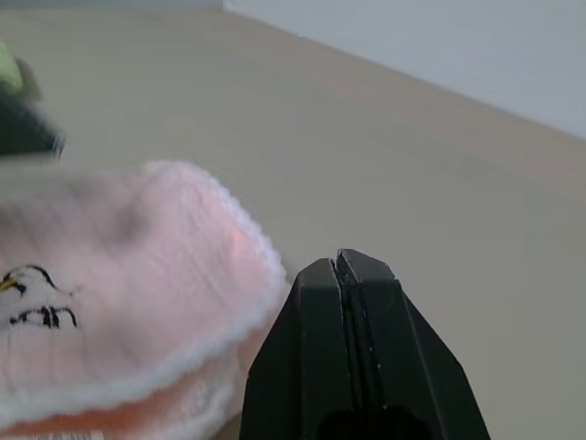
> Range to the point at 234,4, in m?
0.84 meters
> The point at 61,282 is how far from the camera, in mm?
175 millimeters
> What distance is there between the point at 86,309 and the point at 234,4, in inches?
31 inches
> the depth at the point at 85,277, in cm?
18 centimeters
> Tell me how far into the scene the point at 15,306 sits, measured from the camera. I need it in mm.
162 millimeters
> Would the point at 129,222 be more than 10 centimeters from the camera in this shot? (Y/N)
Y
